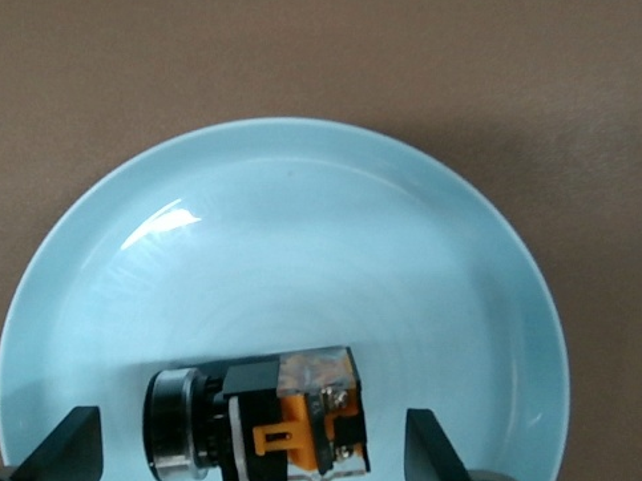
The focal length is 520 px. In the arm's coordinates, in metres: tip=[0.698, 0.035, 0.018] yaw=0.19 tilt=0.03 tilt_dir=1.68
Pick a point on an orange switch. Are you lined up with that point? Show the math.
Orange switch: at (257, 432)
Spot straight below the gripper: (253, 436)
Gap right in the image ≈ 0.002 m
Gap up in the image ≈ 0.007 m
Image right, in the arm's axes = (cos(yaw), sin(yaw)) = (cos(0.19), sin(0.19)) = (0.982, 0.189)
Image up, in the arm's axes = (-sin(yaw), cos(yaw)) = (-0.189, 0.982)
Move = gap right × image right + gap up × image up = 0.002 × (0.982, 0.189) + 0.007 × (-0.189, 0.982) = (0.001, 0.007) m
New position = tip + move = (0.698, 0.035) + (0.001, 0.007) = (0.699, 0.042) m
Distance to move = √(0.001² + 0.007²) = 0.007 m
Lined up (within 0.02 m)? 0.007 < 0.02, so yes
